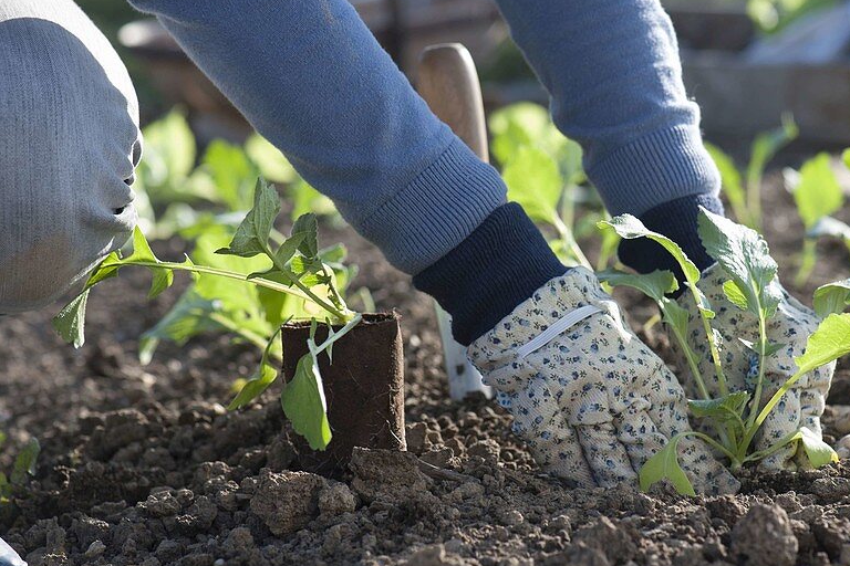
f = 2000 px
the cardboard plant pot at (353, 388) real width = 7 centimetres.
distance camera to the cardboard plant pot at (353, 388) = 122 centimetres.
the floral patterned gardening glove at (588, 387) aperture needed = 9 centimetres.
